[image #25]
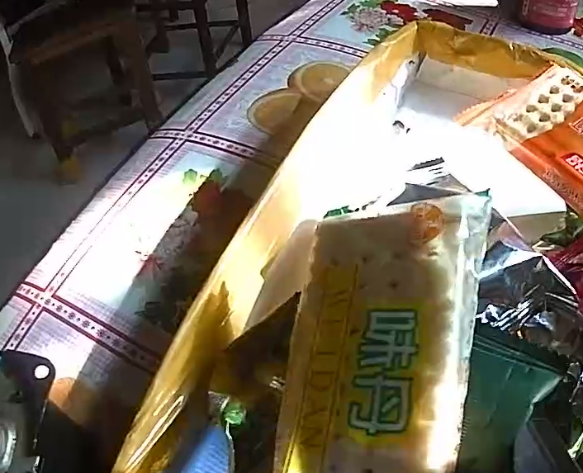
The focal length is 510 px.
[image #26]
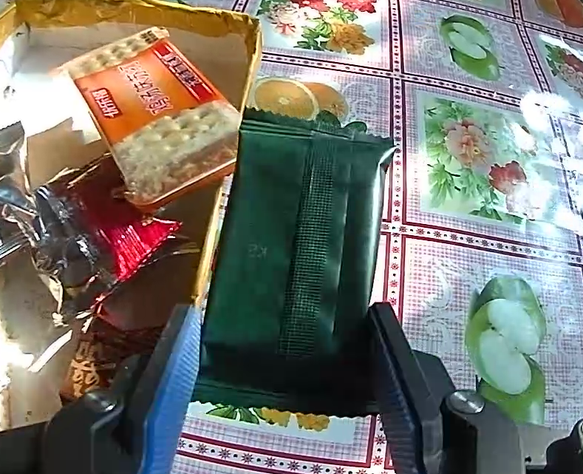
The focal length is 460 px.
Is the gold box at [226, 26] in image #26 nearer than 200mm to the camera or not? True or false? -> false
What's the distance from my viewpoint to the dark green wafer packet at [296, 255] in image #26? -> 124mm
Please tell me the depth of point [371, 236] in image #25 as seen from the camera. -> 133mm
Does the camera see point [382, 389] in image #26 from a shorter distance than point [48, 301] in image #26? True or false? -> true
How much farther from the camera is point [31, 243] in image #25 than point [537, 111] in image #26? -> 1003mm
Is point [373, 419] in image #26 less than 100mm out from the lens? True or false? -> false
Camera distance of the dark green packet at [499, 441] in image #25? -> 107mm
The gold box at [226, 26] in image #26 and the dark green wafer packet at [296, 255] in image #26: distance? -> 198mm
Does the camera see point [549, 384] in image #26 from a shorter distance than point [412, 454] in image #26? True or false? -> false
